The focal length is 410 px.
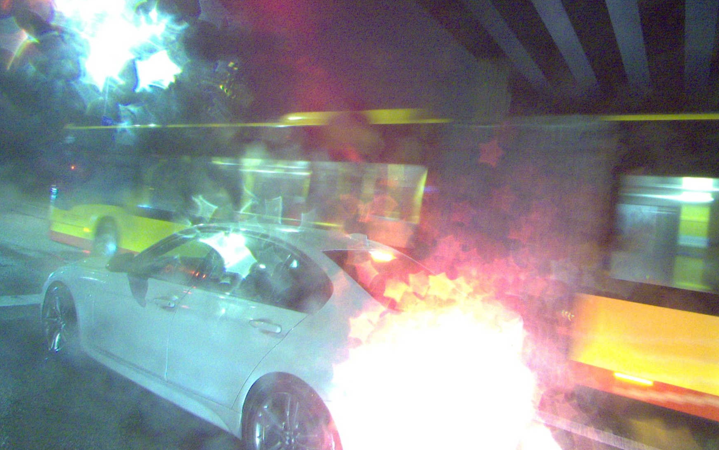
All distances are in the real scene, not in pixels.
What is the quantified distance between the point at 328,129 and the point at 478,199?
2.27 meters

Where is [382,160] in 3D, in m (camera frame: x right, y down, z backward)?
(0.29, -0.78, -5.07)

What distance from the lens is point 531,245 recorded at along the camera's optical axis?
4.15 metres

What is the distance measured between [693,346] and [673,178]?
1.43m

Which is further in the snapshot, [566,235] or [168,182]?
[168,182]

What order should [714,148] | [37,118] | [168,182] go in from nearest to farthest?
[714,148]
[168,182]
[37,118]

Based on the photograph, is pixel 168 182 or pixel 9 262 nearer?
pixel 9 262

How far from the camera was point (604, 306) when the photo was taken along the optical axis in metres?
3.76

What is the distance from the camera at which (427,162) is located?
477 centimetres

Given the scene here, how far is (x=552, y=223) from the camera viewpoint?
4035 mm

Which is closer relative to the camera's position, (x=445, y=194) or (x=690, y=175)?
(x=690, y=175)

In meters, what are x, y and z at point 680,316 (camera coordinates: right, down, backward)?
(2.79, 0.77, -3.42)

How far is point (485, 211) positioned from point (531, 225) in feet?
1.65

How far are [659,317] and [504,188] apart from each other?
180cm

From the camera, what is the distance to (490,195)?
4413mm

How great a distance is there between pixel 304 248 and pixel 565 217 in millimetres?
2784

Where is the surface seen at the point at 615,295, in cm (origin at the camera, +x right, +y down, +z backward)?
(237, 63, -367)

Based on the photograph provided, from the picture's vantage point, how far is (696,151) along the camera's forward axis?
3.44m

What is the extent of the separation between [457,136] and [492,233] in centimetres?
112

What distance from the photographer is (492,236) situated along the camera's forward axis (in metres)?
4.34

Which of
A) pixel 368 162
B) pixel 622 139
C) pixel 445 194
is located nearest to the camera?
pixel 622 139

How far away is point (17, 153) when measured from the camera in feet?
172

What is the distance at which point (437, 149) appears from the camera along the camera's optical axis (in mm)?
4618
